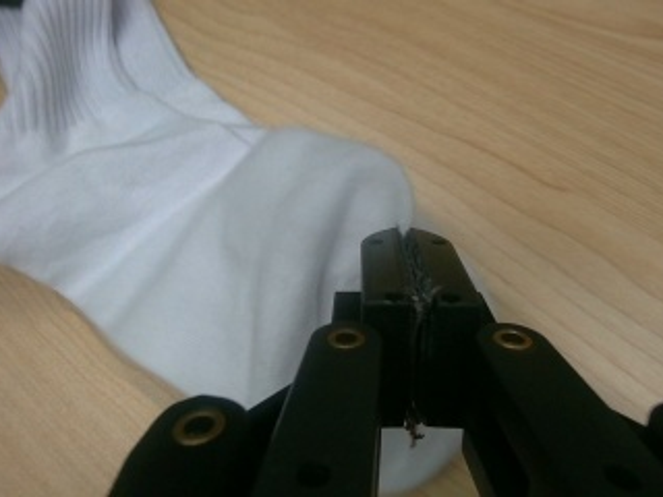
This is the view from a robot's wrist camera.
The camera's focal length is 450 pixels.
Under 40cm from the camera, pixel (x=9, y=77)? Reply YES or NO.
YES
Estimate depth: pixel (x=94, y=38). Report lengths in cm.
around 20.5cm
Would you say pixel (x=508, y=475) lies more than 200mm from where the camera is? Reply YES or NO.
NO
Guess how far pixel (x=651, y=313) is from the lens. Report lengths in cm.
around 14.1cm
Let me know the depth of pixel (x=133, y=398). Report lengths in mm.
around 147mm
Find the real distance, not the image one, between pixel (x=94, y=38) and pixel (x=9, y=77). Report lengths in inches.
around 1.5in
